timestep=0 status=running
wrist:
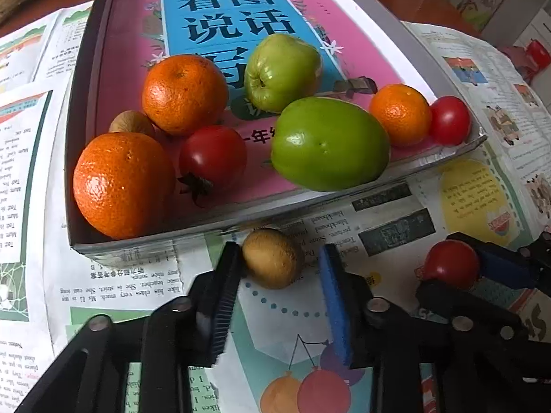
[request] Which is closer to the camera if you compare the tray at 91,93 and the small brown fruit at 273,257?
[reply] The small brown fruit.
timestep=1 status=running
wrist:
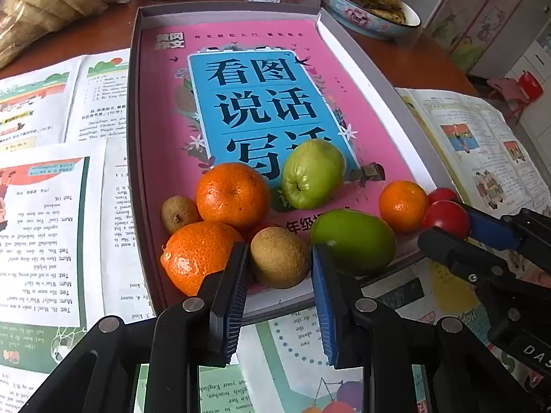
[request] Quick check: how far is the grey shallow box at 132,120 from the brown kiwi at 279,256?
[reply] 5.3 in.
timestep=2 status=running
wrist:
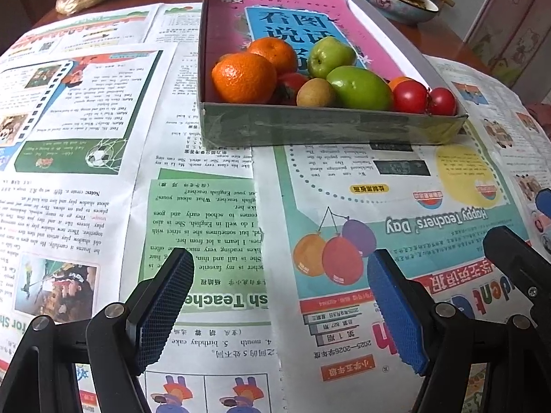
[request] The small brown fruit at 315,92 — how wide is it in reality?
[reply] 1.0 in.
